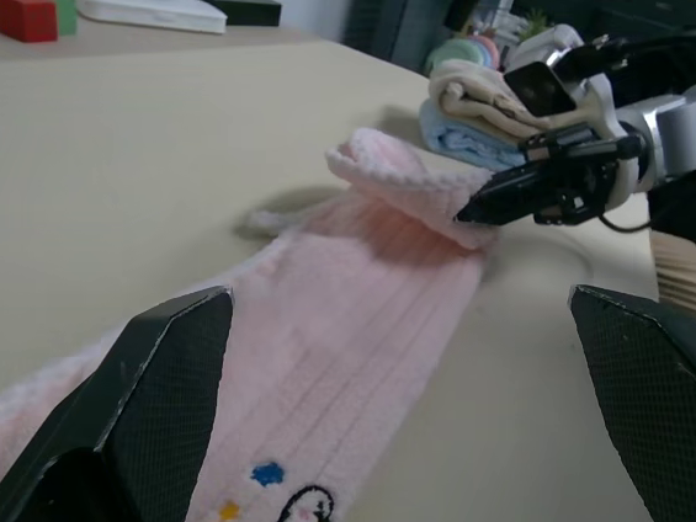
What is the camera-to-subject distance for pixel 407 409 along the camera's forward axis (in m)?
0.215

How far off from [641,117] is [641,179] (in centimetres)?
4.1

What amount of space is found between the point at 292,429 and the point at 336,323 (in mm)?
69

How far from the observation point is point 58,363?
0.187 m

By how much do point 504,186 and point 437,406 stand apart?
0.146 metres

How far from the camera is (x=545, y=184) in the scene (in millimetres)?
295

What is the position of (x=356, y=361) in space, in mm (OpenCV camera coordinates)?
(4, 48, 230)

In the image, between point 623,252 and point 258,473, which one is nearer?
point 258,473

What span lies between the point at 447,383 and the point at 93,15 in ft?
2.156

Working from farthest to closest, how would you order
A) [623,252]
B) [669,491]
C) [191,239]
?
[623,252]
[191,239]
[669,491]

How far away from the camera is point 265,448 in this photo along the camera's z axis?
18.0 cm

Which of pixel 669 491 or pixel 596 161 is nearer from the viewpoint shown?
pixel 669 491

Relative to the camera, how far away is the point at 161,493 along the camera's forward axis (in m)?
0.068

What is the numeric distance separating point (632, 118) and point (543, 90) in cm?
7.1

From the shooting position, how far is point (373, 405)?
21.1 centimetres

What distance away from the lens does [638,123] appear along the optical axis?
1.038ft

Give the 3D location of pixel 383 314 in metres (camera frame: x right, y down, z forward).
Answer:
(0.020, 0.029, 0.265)

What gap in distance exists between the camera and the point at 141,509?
0.062 metres

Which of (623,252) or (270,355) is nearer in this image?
(270,355)

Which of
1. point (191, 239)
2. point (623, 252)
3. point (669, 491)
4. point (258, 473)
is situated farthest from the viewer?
point (623, 252)

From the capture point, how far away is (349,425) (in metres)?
0.199

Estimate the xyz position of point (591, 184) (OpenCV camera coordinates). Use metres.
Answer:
(0.152, -0.048, 0.296)

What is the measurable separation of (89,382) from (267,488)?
0.397 feet
